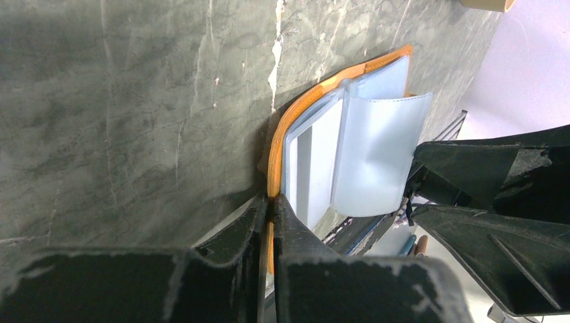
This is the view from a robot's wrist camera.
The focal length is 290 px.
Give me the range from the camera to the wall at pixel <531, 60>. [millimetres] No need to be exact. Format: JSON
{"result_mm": 558}
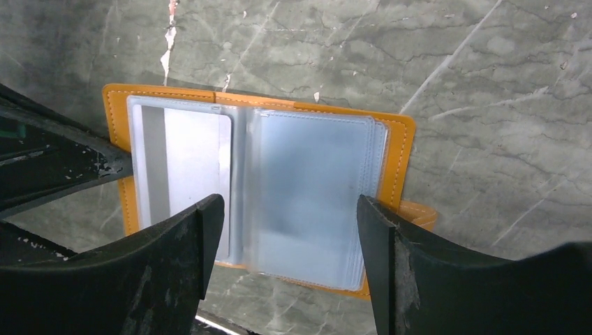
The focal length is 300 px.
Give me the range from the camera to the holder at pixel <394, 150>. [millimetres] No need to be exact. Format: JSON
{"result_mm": 147}
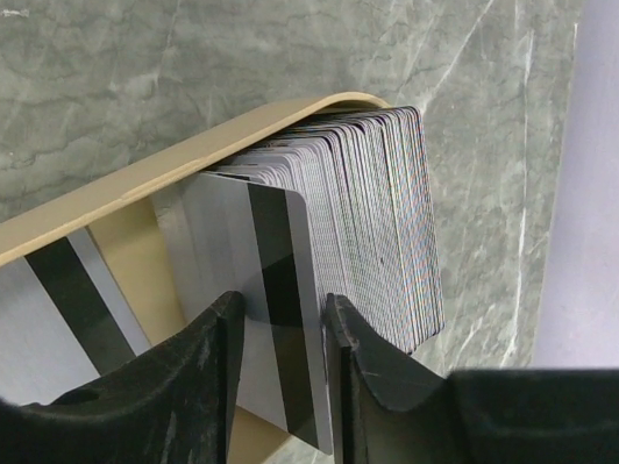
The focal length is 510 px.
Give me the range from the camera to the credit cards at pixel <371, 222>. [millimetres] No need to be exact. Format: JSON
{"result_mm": 157}
